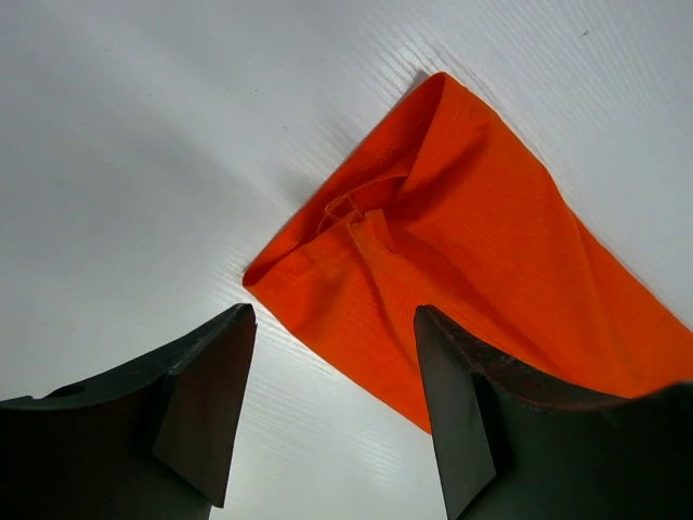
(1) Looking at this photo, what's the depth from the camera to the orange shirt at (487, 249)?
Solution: 27.6 cm
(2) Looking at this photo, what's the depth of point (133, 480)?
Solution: 6.8 cm
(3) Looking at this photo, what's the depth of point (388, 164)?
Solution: 24.4 cm
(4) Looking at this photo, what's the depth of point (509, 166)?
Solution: 24.6 cm
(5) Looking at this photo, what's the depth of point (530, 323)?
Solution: 31.3 cm
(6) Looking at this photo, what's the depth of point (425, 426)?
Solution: 33.9 cm
